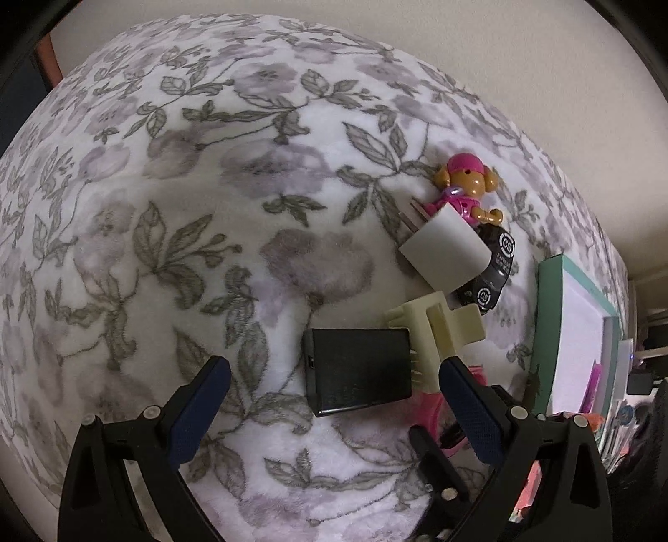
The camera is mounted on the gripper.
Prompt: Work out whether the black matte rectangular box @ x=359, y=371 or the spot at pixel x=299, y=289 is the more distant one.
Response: The spot at pixel x=299, y=289.

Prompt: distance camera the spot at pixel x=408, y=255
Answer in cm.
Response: 15.2 centimetres.

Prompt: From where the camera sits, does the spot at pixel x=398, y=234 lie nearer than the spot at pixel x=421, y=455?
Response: No.

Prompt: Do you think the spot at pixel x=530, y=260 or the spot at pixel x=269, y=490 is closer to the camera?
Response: The spot at pixel x=269, y=490.

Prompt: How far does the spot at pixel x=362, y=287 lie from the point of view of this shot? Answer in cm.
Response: 15.2 centimetres.

